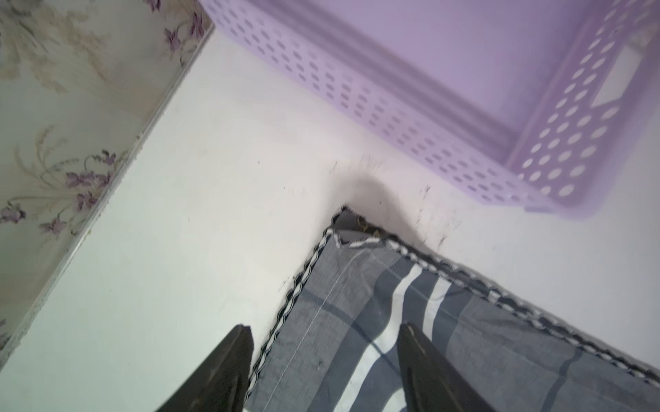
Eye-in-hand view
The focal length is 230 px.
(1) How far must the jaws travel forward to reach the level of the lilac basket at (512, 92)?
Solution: 18.1 cm.
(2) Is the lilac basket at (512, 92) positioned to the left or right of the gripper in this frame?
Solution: Right.
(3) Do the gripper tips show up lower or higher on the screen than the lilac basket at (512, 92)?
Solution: Lower.
